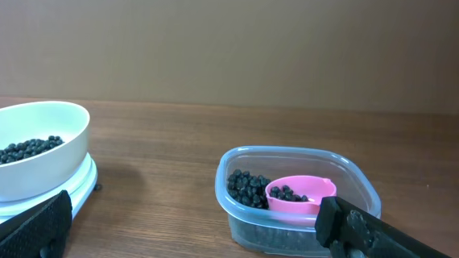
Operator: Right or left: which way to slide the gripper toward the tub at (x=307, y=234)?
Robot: right
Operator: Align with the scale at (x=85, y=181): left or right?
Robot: left
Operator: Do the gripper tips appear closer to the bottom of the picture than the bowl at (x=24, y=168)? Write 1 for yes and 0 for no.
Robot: 1
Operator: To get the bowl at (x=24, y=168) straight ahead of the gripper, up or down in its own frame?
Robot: down
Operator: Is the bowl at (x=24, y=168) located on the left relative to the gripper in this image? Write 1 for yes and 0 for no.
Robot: 1
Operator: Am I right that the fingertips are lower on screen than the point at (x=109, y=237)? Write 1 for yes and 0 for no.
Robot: 0
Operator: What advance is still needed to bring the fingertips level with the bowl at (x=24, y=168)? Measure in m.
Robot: 0.144 metres
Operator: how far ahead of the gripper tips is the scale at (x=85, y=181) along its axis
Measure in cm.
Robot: 20.7 centimetres
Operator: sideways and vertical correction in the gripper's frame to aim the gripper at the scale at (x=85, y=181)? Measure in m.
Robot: left by 0.153 metres and down by 0.159 metres
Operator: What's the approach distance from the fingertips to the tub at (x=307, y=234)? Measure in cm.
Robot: 10.0 centimetres
